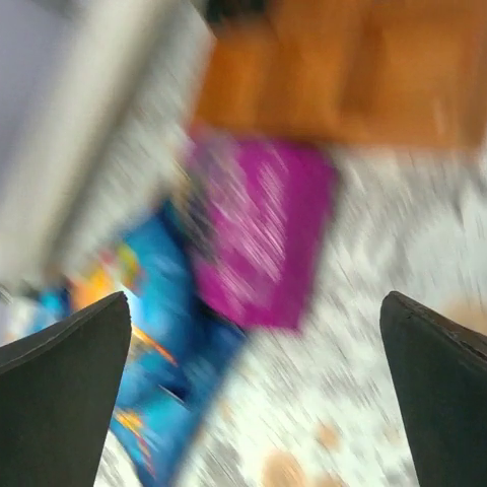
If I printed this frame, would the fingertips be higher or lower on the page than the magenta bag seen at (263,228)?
In the frame, the fingertips appear lower than the magenta bag seen at (263,228).

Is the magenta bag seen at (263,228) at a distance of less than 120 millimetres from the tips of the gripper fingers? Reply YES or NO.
NO

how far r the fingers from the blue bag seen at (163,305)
I'd put it at 0.210 metres.

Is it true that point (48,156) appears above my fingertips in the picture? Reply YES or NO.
YES.

